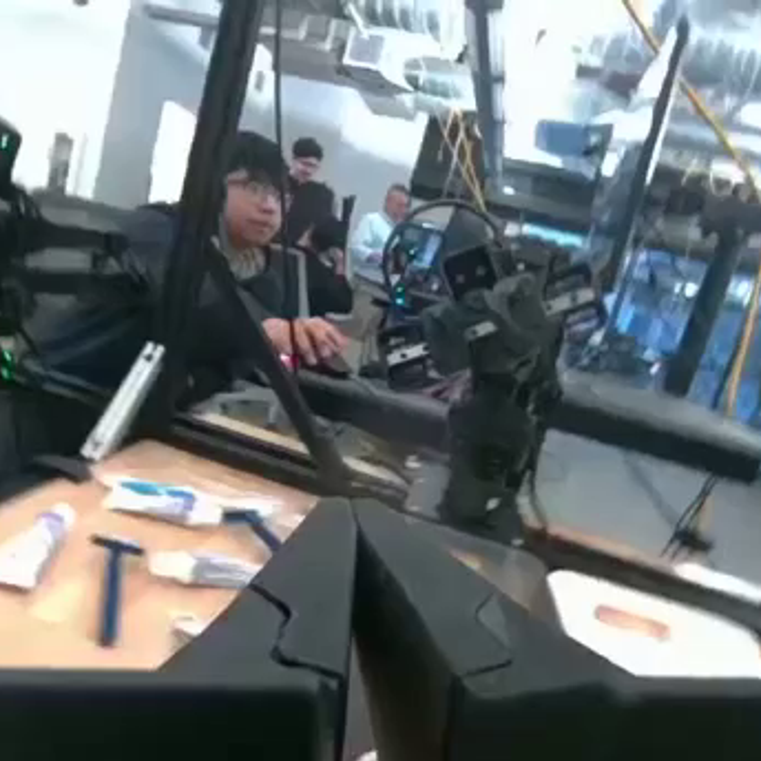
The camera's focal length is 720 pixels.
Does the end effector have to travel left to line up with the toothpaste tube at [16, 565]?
Yes
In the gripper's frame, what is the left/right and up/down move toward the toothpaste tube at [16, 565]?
Left: 19.4 centimetres; down: 21.2 centimetres
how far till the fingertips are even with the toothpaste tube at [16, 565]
31.0 centimetres
